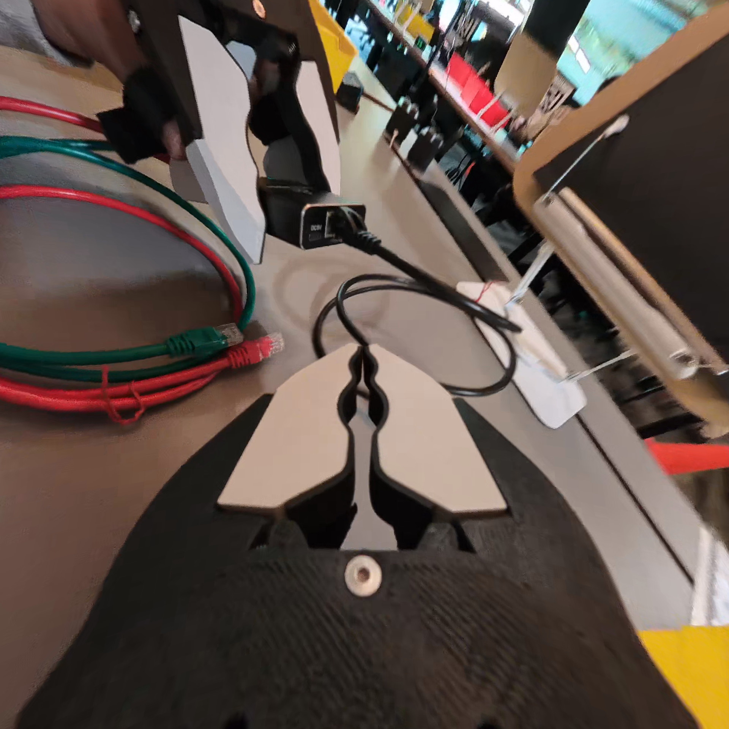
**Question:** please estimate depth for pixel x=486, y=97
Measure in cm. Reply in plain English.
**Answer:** Roughly 172.7 centimeters.

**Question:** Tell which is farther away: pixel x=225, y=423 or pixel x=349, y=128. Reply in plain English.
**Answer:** Pixel x=349, y=128 is the farther one.

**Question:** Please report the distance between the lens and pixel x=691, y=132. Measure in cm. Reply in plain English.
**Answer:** Somewhere near 27.2 centimeters.

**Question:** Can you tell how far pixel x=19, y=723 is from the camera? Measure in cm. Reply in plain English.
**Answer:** Approximately 3.9 centimeters.

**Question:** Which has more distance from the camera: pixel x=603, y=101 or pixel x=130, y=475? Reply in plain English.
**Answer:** Pixel x=603, y=101 is further.

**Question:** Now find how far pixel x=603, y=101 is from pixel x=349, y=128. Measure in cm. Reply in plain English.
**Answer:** I'd say 37.4 centimeters.

